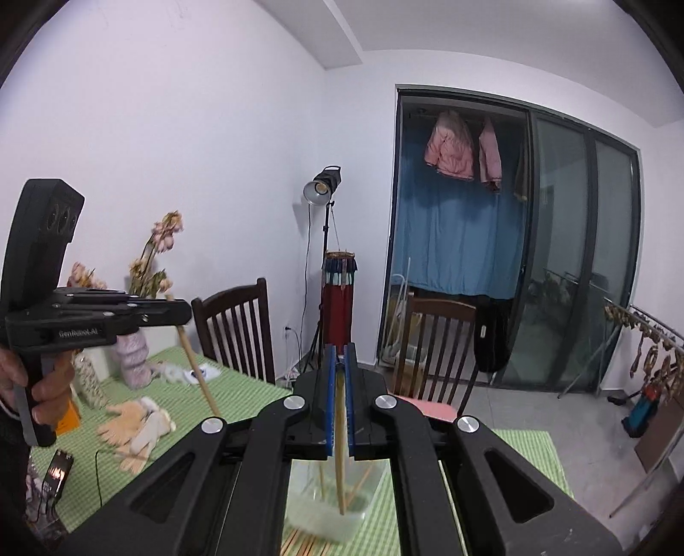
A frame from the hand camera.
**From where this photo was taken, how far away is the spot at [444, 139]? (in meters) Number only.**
2.050

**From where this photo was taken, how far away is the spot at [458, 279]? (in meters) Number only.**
2.935

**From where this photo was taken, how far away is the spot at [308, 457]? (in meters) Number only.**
0.067

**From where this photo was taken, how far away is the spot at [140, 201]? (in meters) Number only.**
0.686

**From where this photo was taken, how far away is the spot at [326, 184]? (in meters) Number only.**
1.613

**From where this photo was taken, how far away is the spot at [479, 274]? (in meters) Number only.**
2.820

